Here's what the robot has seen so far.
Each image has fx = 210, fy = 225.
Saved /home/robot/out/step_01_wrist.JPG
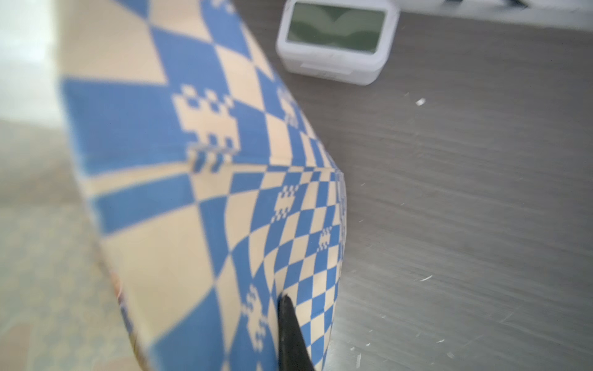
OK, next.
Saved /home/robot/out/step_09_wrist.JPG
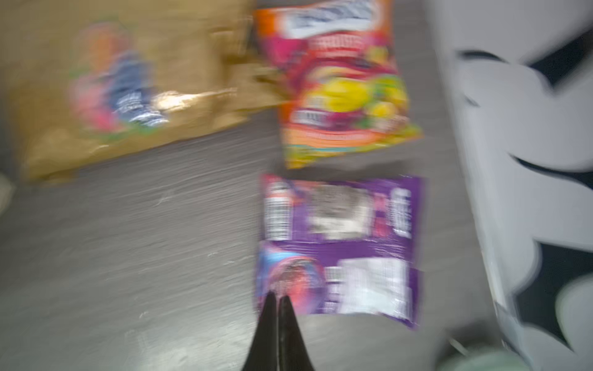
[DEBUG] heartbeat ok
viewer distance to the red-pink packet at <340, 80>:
20 centimetres
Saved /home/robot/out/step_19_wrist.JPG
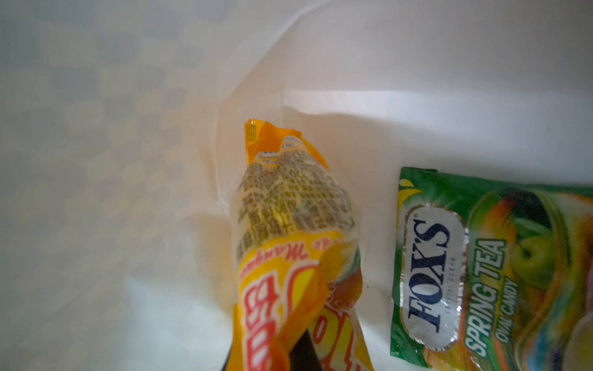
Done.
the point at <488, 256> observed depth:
12 centimetres
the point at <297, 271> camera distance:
6 centimetres
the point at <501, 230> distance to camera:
12 centimetres
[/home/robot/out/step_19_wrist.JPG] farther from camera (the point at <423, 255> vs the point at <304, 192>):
The point at <423, 255>
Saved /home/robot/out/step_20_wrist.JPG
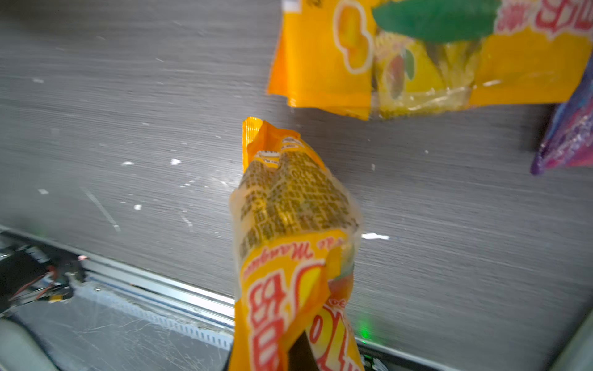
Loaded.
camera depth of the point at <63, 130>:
27 centimetres
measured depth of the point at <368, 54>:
12 centimetres
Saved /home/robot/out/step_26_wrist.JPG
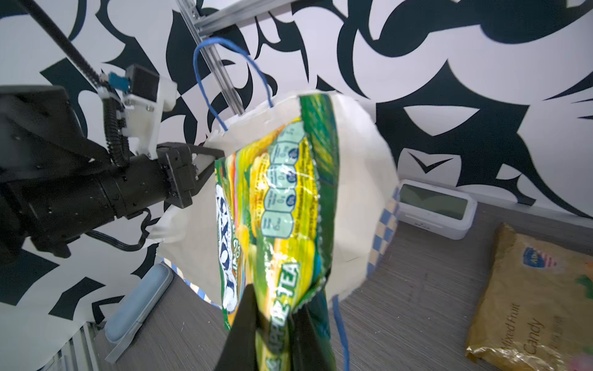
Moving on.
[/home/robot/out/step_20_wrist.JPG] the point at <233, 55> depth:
18 centimetres
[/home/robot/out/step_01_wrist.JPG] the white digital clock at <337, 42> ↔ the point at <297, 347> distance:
28 centimetres
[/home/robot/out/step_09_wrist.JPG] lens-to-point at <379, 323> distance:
22 centimetres
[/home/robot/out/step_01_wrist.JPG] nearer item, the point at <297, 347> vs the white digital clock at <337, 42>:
The point at <297, 347>
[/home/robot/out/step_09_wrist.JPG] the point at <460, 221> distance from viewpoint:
23 centimetres
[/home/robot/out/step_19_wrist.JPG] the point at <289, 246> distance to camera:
7 centimetres
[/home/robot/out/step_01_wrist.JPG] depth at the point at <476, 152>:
25 centimetres
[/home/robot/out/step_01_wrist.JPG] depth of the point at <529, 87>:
25 centimetres
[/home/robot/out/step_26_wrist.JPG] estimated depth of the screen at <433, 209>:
40 centimetres
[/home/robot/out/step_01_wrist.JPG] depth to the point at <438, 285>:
26 centimetres
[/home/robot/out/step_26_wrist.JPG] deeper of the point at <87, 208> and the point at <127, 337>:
The point at <127, 337>
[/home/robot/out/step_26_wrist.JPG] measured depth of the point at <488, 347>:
27 centimetres
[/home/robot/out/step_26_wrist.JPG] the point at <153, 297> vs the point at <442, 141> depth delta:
8 centimetres
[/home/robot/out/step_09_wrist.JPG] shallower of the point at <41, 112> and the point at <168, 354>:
The point at <41, 112>
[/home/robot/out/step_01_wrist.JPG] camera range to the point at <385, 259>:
27 centimetres
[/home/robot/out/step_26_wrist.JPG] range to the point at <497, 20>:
29 centimetres
